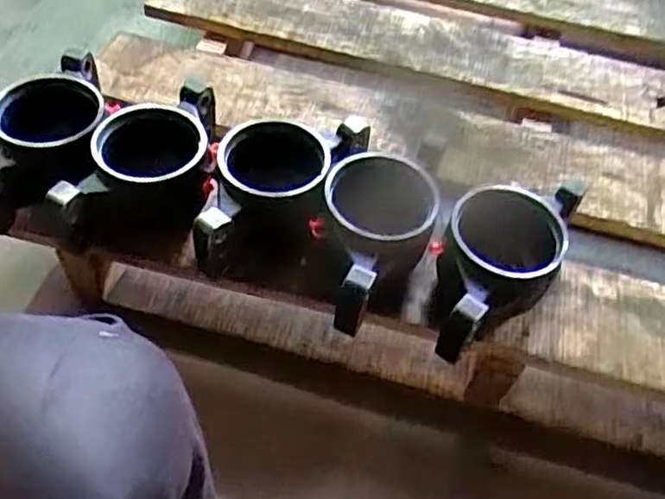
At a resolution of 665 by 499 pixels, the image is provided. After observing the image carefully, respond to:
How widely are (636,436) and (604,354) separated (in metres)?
0.135

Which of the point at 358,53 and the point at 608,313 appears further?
the point at 358,53

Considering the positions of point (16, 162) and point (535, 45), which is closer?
point (16, 162)

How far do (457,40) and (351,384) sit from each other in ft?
1.957

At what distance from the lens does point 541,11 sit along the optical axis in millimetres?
1179

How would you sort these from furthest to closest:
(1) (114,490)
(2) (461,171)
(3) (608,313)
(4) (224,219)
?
1. (2) (461,171)
2. (3) (608,313)
3. (4) (224,219)
4. (1) (114,490)

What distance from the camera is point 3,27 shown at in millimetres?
1074

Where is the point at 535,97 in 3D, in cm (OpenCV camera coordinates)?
(29.6, -22.2, 99.5)

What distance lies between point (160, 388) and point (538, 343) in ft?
1.740

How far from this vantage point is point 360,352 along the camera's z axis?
2.657 feet

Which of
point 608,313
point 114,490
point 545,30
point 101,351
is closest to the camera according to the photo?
point 114,490

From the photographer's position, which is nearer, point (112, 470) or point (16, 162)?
point (112, 470)

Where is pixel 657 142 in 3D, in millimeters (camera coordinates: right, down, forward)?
(479, -158, 1001)

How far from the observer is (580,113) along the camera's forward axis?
3.251 ft

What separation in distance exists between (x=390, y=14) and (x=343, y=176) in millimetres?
502

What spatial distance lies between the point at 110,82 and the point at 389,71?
0.425 metres

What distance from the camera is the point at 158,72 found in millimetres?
913

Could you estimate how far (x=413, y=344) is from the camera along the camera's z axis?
80.1 cm

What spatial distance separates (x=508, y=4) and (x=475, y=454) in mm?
779

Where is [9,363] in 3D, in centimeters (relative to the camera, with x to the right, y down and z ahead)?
(-11.6, 4.1, 24.3)

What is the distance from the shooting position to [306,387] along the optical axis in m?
0.790

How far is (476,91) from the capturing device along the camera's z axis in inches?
40.27

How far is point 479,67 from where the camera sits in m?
1.045
